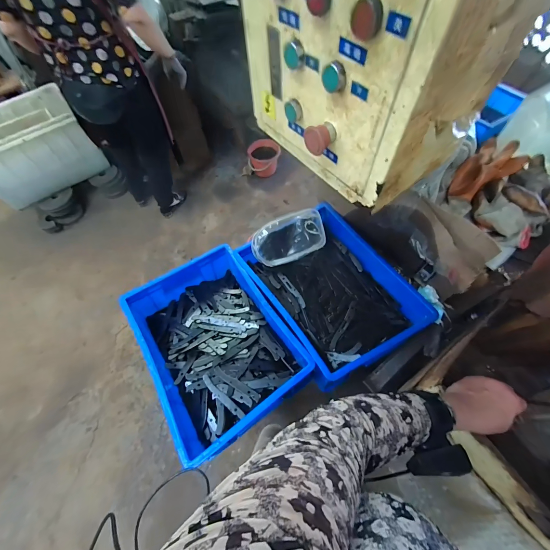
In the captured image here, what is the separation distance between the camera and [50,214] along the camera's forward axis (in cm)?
173.2

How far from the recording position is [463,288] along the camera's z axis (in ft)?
1.74

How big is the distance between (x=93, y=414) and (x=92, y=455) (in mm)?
158

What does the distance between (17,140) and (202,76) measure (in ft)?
3.61

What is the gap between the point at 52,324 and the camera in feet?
4.61

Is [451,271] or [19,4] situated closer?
[451,271]

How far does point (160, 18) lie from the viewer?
1352 mm

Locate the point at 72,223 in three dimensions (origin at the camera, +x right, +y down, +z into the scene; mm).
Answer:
(-1294, -330, 1720)

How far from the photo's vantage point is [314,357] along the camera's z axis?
557mm

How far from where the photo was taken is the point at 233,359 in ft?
2.03

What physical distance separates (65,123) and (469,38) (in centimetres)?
195.2

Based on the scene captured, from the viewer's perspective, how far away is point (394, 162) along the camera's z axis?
323 millimetres

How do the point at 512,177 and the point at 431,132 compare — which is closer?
the point at 431,132

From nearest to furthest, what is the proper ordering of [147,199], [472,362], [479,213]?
[479,213]
[472,362]
[147,199]

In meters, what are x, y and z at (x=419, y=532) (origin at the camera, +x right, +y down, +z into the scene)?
(0.114, 0.203, 0.213)

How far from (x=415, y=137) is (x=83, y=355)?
5.136 feet

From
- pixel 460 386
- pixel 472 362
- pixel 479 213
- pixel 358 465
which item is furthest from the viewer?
pixel 472 362

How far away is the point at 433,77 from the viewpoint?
247mm

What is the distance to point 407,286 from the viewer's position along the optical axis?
2.094ft

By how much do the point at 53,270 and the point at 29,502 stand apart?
43.57 inches

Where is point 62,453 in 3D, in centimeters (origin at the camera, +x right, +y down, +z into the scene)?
(-89.1, 75.2, 113.4)

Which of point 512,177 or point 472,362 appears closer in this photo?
point 512,177

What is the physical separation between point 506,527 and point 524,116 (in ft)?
2.56
